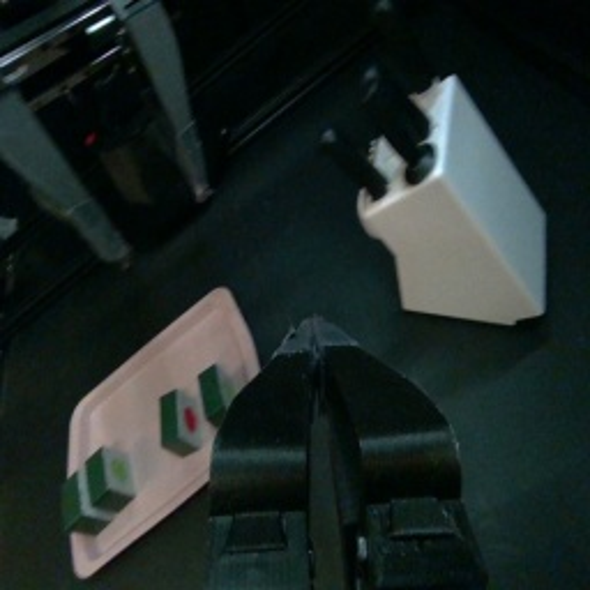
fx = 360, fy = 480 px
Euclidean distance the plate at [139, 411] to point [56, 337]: 9 inches
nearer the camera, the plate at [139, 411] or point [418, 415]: Point [418, 415]
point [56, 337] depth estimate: 21 inches
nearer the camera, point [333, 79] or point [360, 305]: Point [360, 305]
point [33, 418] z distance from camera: 18 inches
